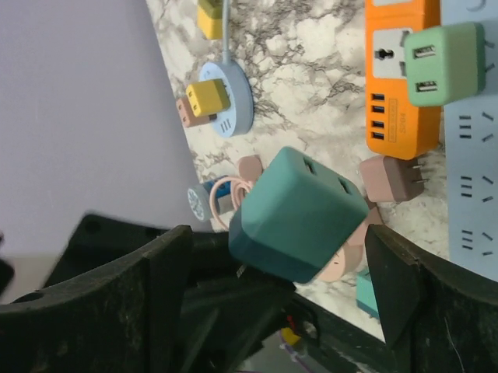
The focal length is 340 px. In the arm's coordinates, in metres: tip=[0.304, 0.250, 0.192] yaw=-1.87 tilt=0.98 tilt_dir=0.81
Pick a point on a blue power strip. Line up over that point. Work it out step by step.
Blue power strip: pixel (486, 118)
Going straight down, the gripper lands at: (280, 230)
Error right in the image ~ 0.013 m
Error up in the image ~ 0.027 m
Image right, in the arm's axes = (cos(yaw), sin(yaw)) = (cos(-1.87), sin(-1.87)) = (-0.295, -0.956)
Image up, in the arm's axes = (-sin(yaw), cos(yaw)) = (0.956, -0.295)
Move = error right * image right + error up * image up = 0.013 * (-0.295, -0.956) + 0.027 * (0.956, -0.295) = (0.022, -0.020) m
Target = tip + move = (0.304, 0.250) + (0.022, -0.020) = (0.326, 0.230) m
Distance to move = sqrt(0.022**2 + (-0.020)**2) = 0.030 m
Lined up before the move (within 0.02 m)? 0.030 >= 0.02, so no
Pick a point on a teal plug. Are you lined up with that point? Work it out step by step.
Teal plug: pixel (303, 209)
Going straight down, the gripper lands at: (280, 230)
Error right in the image ~ 0.014 m
Error up in the image ~ 0.018 m
Image right, in the arm's axes = (cos(yaw), sin(yaw)) = (cos(-1.87), sin(-1.87)) = (-0.295, -0.956)
Image up, in the arm's axes = (-sin(yaw), cos(yaw)) = (0.956, -0.295)
Move = error right * image right + error up * image up = 0.014 * (-0.295, -0.956) + 0.018 * (0.956, -0.295) = (0.013, -0.019) m
Target = tip + move = (0.304, 0.250) + (0.013, -0.019) = (0.317, 0.231) m
Distance to move = sqrt(0.013**2 + (-0.019)**2) = 0.023 m
Lined up (within 0.02 m)? 0.023 >= 0.02, so no
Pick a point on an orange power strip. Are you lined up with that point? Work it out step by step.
Orange power strip: pixel (401, 124)
Going straight down, the gripper lands at: (280, 230)
Error right in the image ~ -0.045 m (measured in the arm's xy plane; from this camera angle, the point appears right of the landing spot)
Error up in the image ~ 0.009 m
Image right, in the arm's axes = (cos(yaw), sin(yaw)) = (cos(-1.87), sin(-1.87)) = (-0.295, -0.956)
Image up, in the arm's axes = (-sin(yaw), cos(yaw)) = (0.956, -0.295)
Move = error right * image right + error up * image up = -0.045 * (-0.295, -0.956) + 0.009 * (0.956, -0.295) = (0.022, 0.040) m
Target = tip + move = (0.304, 0.250) + (0.022, 0.040) = (0.326, 0.290) m
Distance to move = sqrt(0.022**2 + 0.040**2) = 0.046 m
Lined up (within 0.02 m)? 0.046 >= 0.02, so no
